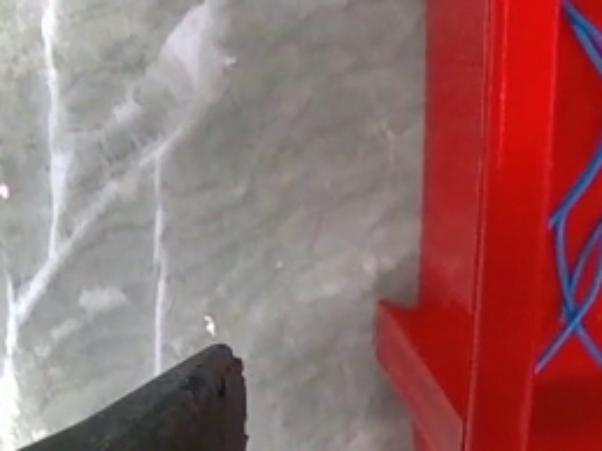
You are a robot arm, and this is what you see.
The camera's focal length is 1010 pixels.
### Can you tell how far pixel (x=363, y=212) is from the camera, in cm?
Pixel (x=363, y=212) lies at roughly 22.8 centimeters from the camera.

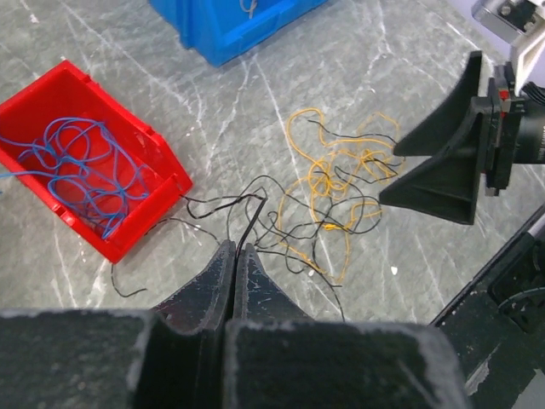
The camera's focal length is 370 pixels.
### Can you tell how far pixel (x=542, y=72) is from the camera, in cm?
Pixel (x=542, y=72) lies at roughly 64.0 centimeters from the camera.

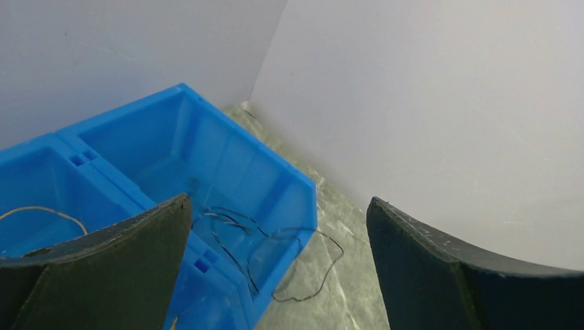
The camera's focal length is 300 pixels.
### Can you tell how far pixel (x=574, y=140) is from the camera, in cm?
Pixel (x=574, y=140) lies at roughly 35.2 centimeters from the camera.

